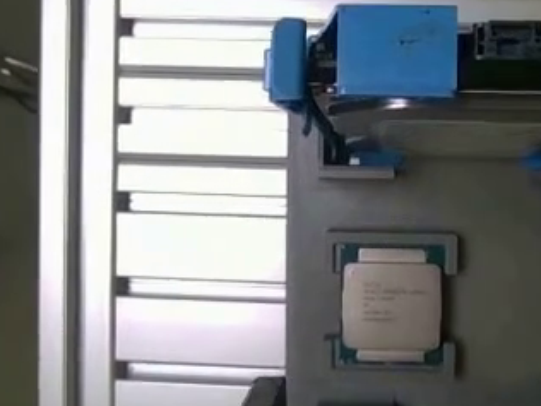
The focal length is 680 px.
(1) How far is the cpu at (394, 305) away from pixel (163, 62)?
Solution: 152 mm
(2) how far between the blue bracket at (387, 52) and pixel (110, 281)
Solution: 219 mm
(3) Estimate the camera's range to pixel (314, 105).
Solution: 170 mm
(4) From this vantage point, how far off is the cpu at (394, 305)?
Solution: 283 mm
(5) Which one is less deep in the scene, pixel (21, 405) or pixel (110, 281)?
Solution: pixel (110, 281)
(6) Any idea how far pixel (45, 0) is from pixel (314, 105)?
Solution: 203 mm
(7) Looking from the camera, how much further away is pixel (490, 7) than the blue bracket at (387, 52)?
Solution: 149 mm
